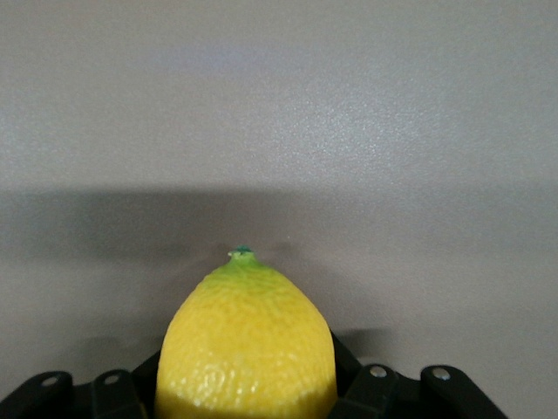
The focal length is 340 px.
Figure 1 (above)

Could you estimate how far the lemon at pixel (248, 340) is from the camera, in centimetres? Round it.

9cm

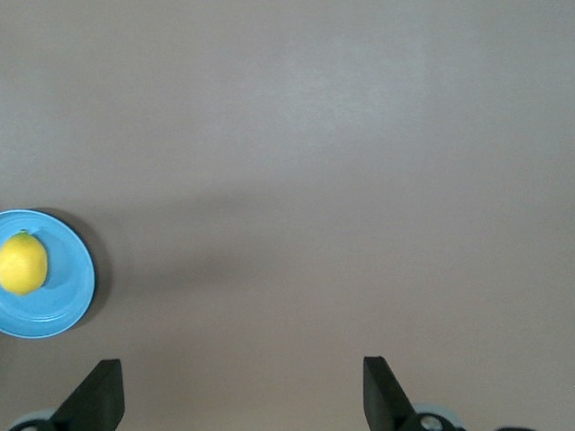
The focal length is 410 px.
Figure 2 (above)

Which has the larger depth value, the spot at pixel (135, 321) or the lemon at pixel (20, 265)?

the spot at pixel (135, 321)

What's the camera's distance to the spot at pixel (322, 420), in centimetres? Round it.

66cm

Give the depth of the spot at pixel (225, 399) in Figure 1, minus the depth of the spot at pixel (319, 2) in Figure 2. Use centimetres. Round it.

-48cm

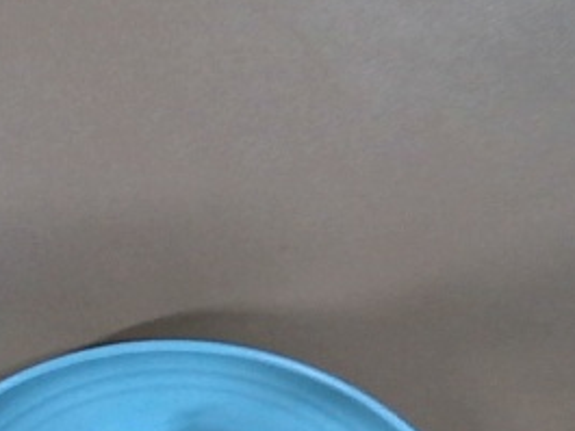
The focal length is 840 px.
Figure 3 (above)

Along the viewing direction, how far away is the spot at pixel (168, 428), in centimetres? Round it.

24cm

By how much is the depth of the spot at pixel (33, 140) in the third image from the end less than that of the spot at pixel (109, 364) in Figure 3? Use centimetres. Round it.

9cm

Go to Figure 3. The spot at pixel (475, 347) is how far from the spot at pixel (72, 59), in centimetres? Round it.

14cm

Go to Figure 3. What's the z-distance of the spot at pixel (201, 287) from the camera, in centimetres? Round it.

24cm

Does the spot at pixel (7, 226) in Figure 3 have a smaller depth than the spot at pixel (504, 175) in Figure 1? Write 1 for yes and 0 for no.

0

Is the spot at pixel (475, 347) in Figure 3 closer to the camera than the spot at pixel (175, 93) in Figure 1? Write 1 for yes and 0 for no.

0

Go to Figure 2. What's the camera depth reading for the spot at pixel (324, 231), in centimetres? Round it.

61cm

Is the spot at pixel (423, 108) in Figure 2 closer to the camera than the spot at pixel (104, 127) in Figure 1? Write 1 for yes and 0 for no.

0

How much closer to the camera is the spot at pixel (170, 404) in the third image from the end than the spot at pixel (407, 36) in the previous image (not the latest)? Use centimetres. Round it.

48cm

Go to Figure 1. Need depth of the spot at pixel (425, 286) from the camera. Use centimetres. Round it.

14cm

